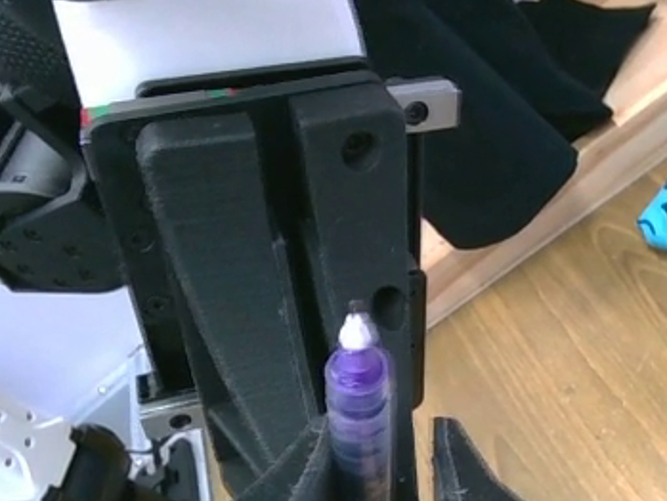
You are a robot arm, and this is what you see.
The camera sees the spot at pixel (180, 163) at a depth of 5.6 inches.
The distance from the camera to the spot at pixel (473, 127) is 16.9 inches.
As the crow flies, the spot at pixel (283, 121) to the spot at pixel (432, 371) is 17.3 inches.
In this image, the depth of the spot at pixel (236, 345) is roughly 6.0 inches.
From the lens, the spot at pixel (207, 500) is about 25.3 inches away.
